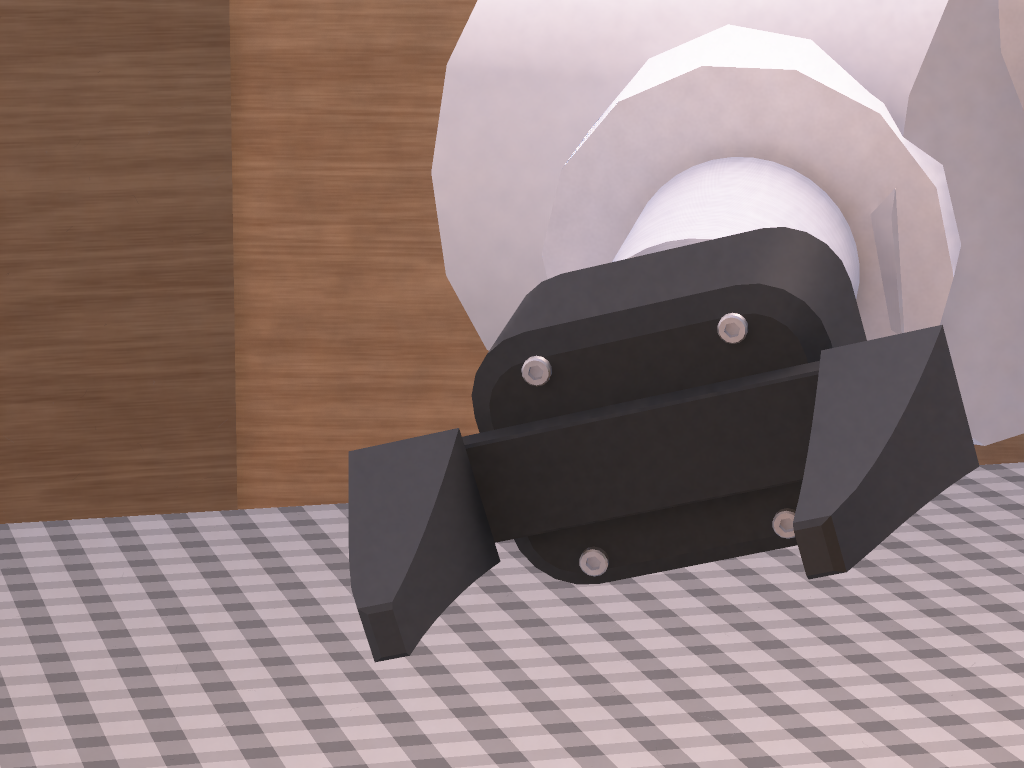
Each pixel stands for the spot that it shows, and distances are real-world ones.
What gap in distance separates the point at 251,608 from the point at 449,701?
0.159 metres

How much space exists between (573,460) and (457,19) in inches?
112.71

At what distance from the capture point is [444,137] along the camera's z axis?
644 millimetres

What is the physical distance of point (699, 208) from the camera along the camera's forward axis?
54.6 cm

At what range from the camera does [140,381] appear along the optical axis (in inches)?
132.31

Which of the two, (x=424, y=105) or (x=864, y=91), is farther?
(x=424, y=105)

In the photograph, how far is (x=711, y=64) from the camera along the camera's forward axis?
1.895 feet

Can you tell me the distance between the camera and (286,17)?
332.2 cm

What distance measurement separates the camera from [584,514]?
49.5 cm

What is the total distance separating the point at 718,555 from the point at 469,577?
0.046m

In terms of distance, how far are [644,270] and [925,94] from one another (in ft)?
0.321

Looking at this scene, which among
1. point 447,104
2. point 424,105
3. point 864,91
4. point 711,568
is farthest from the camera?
point 424,105

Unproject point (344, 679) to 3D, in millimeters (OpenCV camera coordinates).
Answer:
(-65, 115, 1158)

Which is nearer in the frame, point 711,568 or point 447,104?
point 447,104

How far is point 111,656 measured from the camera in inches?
46.79

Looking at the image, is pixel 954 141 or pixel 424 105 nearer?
pixel 954 141

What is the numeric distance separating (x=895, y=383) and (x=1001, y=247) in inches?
6.40

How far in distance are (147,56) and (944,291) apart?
2.779 metres

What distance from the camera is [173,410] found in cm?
337.7

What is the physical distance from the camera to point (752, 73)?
57.5cm

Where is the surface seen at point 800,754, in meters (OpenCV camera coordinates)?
(0.104, 0.133, 1.067)

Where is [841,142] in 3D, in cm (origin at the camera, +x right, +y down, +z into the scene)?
(6.4, -4.7, 57.6)

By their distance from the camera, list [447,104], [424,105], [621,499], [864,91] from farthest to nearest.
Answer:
[424,105], [447,104], [864,91], [621,499]
